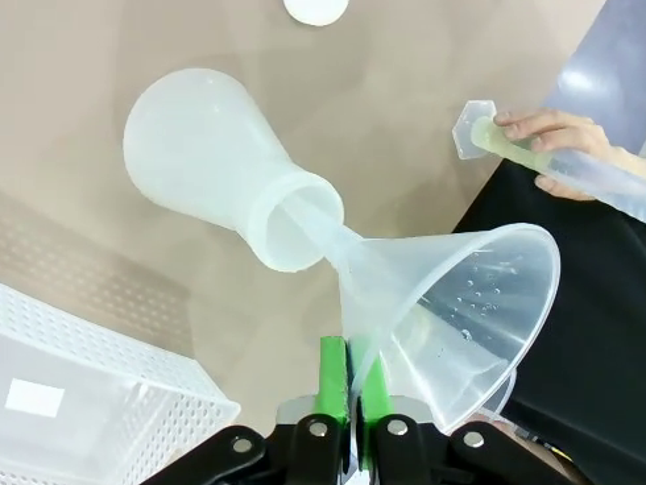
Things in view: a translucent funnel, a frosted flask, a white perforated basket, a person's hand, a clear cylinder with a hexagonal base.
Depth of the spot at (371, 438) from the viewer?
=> 106 mm
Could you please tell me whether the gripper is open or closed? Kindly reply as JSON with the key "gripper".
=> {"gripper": "closed"}
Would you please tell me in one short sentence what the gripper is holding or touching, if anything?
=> The gripper is holding the rim of a translucent plastic funnel.
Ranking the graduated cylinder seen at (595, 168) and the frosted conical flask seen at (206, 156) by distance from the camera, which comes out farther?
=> The graduated cylinder
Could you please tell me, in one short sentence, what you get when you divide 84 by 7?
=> Dividing 84 by 7 gives 12.
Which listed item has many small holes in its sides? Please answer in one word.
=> Basket
